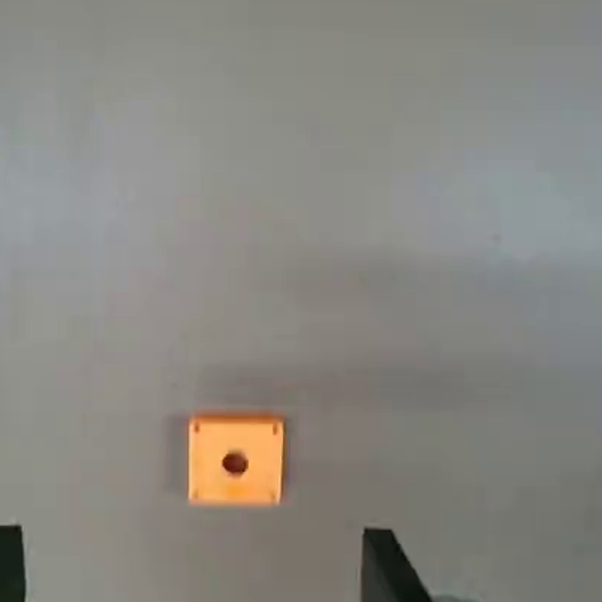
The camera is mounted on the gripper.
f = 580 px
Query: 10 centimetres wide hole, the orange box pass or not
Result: Yes
